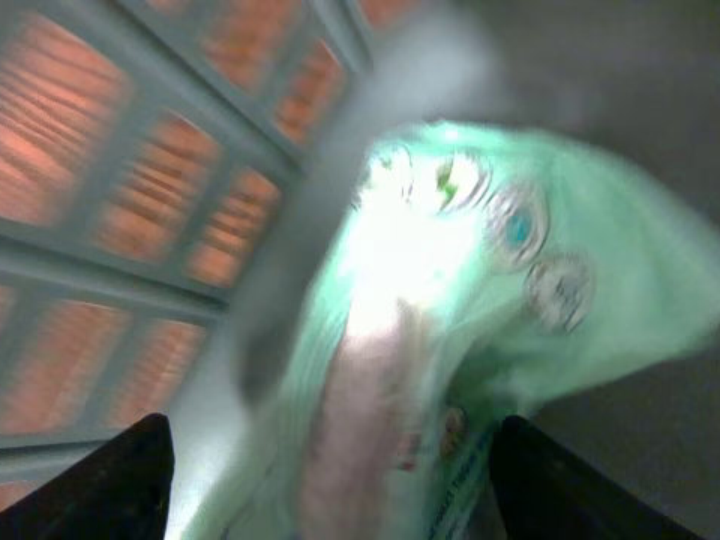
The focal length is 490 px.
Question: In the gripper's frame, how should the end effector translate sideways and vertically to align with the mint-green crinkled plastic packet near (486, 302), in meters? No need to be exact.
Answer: right: 0.03 meters / up: 0.03 meters

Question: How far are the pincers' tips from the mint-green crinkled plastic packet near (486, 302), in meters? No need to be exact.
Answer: 0.04 meters

